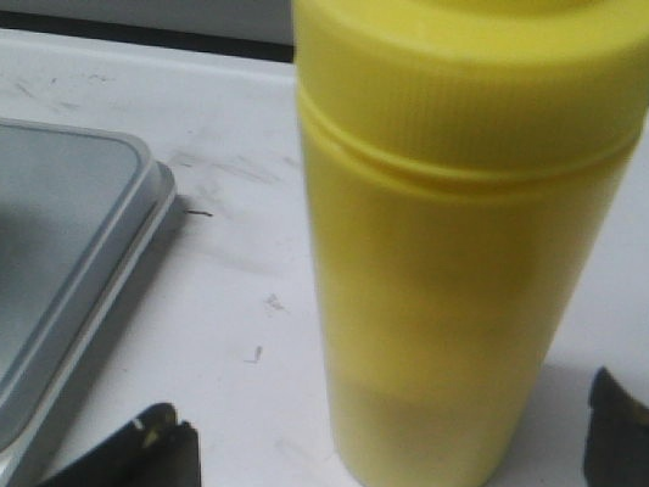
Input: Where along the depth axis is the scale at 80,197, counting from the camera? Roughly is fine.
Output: approx. 239 mm
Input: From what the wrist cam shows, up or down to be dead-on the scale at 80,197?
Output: up
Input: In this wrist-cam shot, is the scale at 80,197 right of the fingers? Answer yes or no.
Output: no
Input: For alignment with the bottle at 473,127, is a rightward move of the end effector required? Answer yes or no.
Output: yes
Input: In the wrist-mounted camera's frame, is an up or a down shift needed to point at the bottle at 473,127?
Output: up
